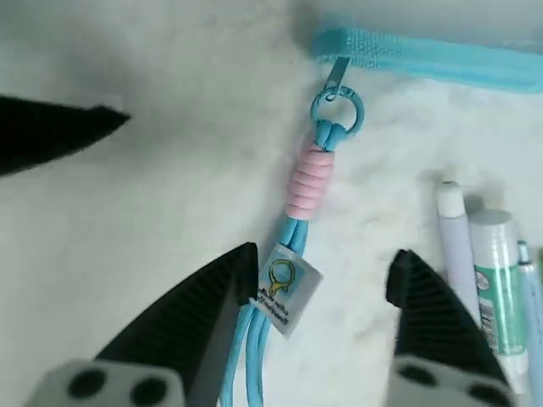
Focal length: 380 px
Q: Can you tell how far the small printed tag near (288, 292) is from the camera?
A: Roughly 0.154 m
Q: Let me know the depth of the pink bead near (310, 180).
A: Roughly 0.166 m
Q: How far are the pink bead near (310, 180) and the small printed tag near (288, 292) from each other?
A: Roughly 0.049 m
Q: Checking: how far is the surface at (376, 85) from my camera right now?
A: Roughly 0.162 m
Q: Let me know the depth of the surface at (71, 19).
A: Roughly 0.147 m
